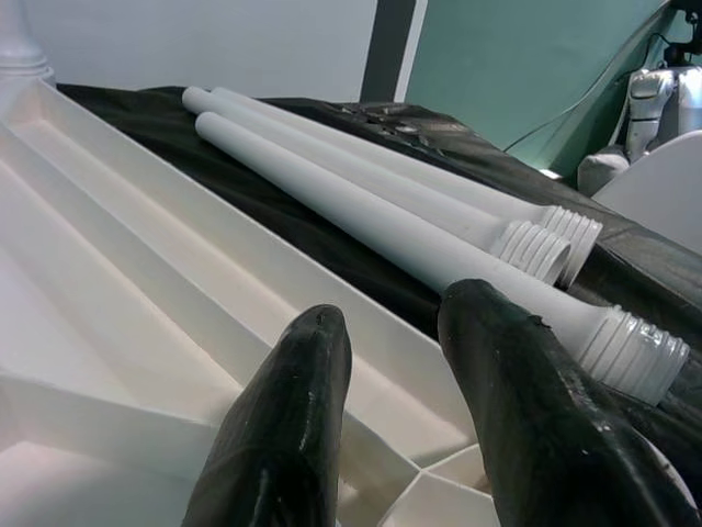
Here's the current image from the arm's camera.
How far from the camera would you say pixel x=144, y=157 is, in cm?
It's 27.5 centimeters away.

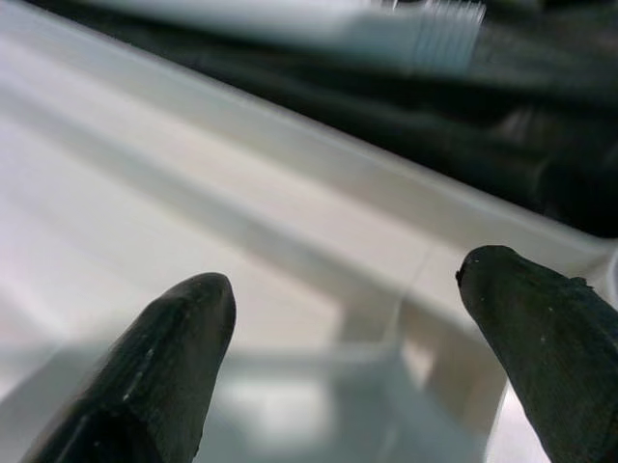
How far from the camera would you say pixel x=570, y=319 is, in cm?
It's 6.6 centimeters away.

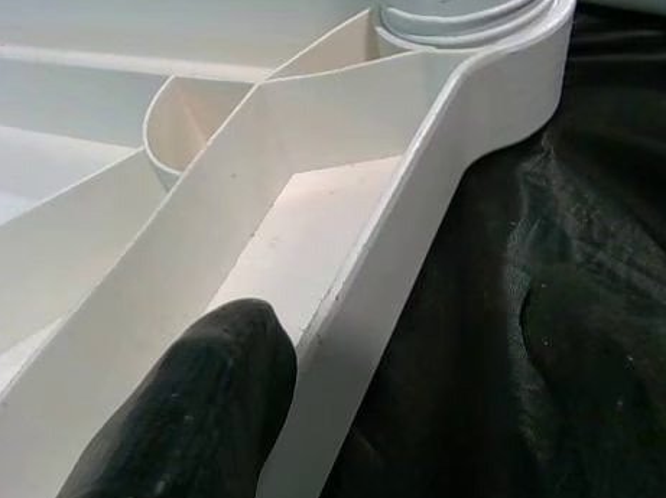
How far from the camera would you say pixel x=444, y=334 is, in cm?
It's 13.2 centimeters away.

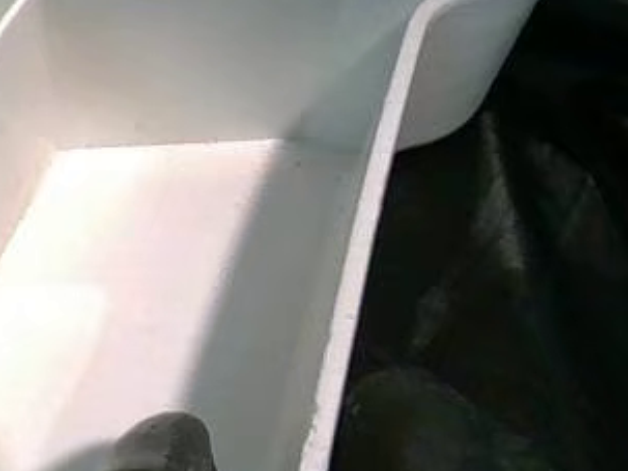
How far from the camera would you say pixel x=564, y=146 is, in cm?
It's 18.2 centimeters away.

